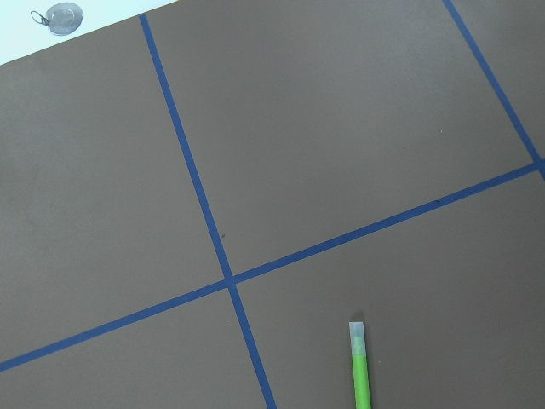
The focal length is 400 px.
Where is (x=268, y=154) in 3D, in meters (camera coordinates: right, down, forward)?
(-0.005, -0.066, 0.506)

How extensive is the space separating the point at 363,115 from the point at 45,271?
17.52 inches

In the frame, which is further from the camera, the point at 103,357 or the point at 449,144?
the point at 449,144

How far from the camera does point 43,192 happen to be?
20.17 inches

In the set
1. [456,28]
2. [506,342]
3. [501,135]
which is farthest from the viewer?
[456,28]

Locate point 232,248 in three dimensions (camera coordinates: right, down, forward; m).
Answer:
(-0.049, 0.052, 0.482)

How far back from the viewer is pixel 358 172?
0.494 metres

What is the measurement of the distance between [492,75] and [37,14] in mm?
742

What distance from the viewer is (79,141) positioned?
52.6 centimetres

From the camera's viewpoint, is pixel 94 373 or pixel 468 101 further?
pixel 468 101

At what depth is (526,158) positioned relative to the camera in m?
0.486

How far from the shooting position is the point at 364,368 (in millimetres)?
432

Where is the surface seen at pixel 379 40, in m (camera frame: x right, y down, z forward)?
(0.144, -0.224, 0.534)

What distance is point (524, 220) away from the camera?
0.470m

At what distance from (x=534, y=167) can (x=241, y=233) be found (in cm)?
36.8

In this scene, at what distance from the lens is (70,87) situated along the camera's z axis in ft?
1.787

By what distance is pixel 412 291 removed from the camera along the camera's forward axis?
458mm

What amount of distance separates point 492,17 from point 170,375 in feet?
2.022

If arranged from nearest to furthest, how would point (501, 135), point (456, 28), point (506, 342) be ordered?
point (506, 342) → point (501, 135) → point (456, 28)

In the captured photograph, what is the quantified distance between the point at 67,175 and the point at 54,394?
0.266 meters

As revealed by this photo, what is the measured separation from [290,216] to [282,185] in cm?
4.2

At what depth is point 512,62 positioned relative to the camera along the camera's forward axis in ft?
1.693

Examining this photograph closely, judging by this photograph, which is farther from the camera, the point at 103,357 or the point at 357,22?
the point at 357,22
